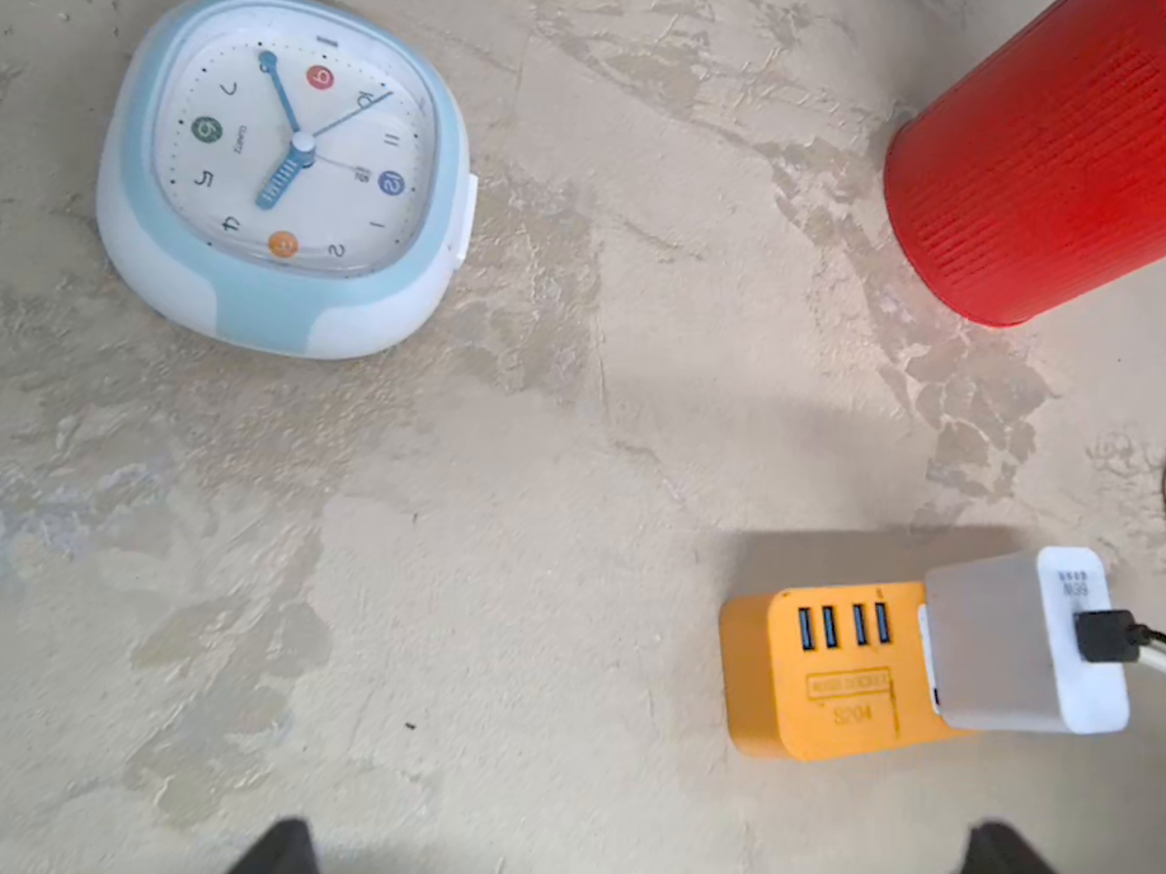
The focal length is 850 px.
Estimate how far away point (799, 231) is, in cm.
36.0
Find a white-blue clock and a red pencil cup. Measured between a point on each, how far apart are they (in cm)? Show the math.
White-blue clock: pixel (290, 187), depth ≈ 24.3 cm
Red pencil cup: pixel (1137, 123), depth ≈ 29.6 cm
Offset in the image plane ≈ 27.3 cm
Depth offset = 29.6 - 24.3 = 5.3 cm
Distance = sqrt(offset in the image plane^2 + depth offset^2) = sqrt(27.3^2 + 5.3^2) = 27.8 cm
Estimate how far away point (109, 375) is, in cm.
23.6
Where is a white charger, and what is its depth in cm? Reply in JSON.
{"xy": [1010, 673], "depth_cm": 25.9}
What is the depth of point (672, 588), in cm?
28.8
